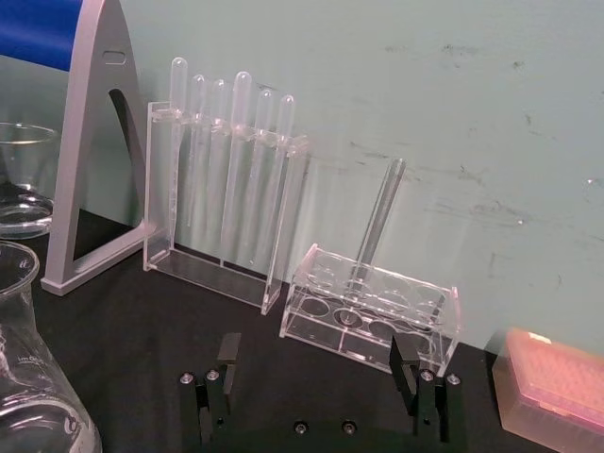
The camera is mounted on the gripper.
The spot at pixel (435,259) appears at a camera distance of 39.1 centimetres.
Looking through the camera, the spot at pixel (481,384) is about 35.9 centimetres away.
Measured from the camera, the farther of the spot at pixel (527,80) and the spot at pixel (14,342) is the spot at pixel (527,80).
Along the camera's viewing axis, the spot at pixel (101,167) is 49.4 centimetres out.
